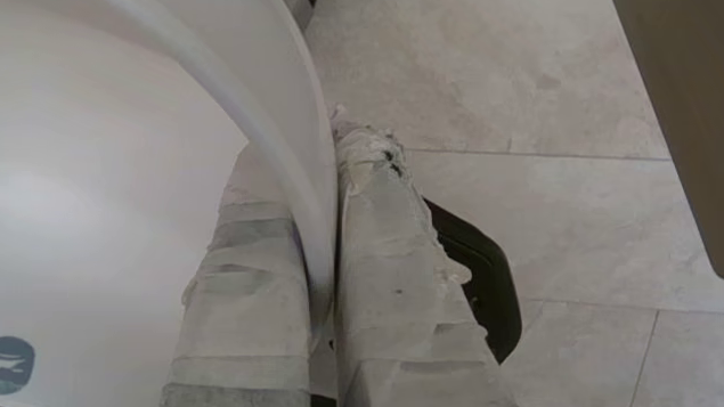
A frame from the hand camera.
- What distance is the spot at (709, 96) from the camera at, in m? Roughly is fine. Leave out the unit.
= 0.41
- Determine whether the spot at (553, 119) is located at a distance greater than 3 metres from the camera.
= no
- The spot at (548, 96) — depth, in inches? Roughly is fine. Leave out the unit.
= 50
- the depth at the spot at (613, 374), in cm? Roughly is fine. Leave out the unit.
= 166
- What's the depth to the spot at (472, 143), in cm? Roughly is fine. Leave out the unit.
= 135
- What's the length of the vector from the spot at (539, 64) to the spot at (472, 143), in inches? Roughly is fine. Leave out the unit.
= 7
